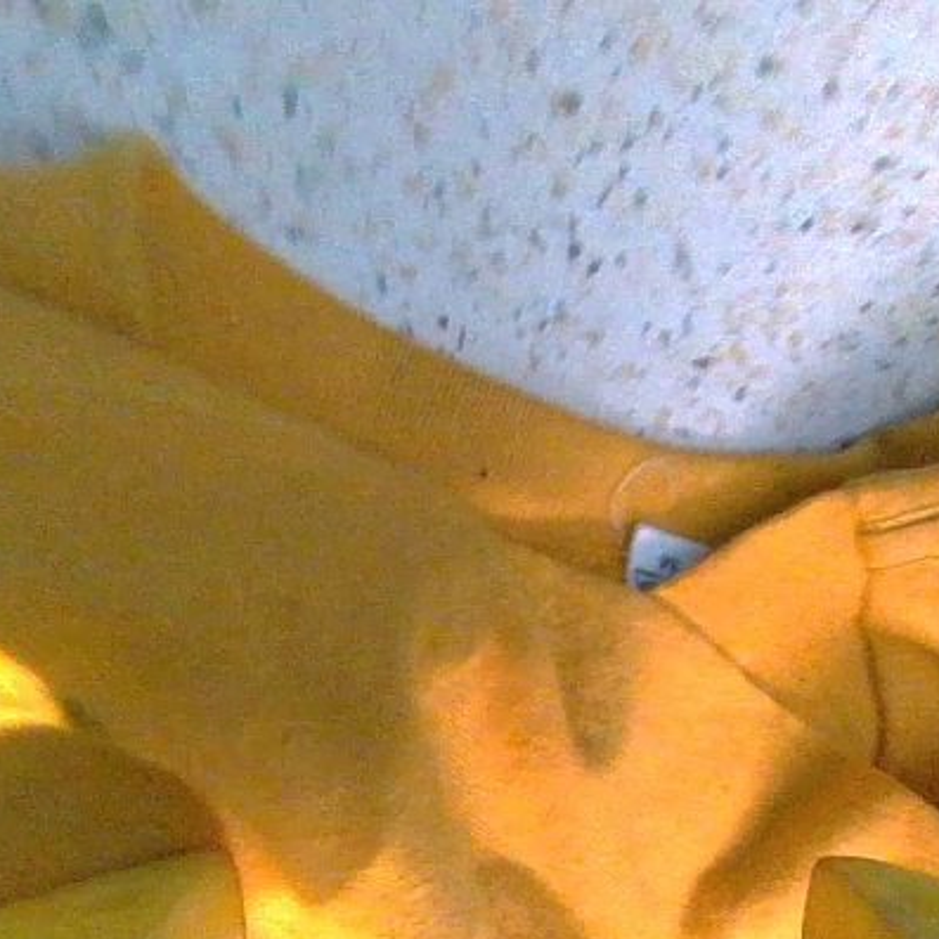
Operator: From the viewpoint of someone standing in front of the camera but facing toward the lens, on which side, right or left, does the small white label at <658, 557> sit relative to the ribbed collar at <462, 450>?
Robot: Left
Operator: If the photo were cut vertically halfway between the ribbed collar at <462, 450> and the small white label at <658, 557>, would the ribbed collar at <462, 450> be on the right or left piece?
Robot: Left
